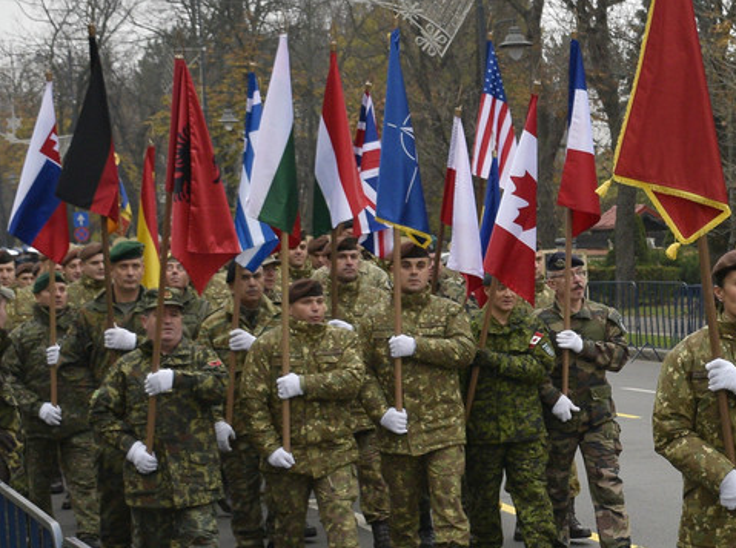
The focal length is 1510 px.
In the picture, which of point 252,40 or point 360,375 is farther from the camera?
point 252,40

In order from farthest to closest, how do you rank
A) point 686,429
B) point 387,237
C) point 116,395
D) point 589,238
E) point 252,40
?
point 589,238 > point 252,40 > point 387,237 > point 116,395 > point 686,429

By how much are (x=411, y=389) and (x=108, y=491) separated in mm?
1788

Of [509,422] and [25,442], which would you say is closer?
[509,422]

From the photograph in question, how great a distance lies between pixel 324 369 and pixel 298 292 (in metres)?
0.46

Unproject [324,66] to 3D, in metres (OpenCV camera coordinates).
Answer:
(-1.56, -7.54, 55.47)

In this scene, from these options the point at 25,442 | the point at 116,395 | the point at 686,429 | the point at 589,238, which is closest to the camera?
the point at 686,429

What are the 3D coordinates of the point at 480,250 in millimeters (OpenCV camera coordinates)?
(678, -139, 9136)

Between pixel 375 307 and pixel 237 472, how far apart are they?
134 cm

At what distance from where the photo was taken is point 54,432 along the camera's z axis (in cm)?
989

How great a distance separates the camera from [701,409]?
580 cm

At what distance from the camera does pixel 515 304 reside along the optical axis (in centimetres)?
872

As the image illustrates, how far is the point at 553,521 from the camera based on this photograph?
28.5 ft

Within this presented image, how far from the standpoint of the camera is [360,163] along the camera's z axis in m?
11.7

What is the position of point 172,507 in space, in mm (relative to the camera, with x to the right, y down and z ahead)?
(-996, 1191, 7691)

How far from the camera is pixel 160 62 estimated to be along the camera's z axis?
61.1m

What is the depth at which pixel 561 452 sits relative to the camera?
9075 mm

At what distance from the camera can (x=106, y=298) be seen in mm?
9401

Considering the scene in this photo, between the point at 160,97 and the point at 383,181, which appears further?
the point at 160,97

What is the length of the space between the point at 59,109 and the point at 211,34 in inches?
255

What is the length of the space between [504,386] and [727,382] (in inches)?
124

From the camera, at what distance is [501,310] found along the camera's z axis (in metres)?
8.72

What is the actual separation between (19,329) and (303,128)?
3723 centimetres
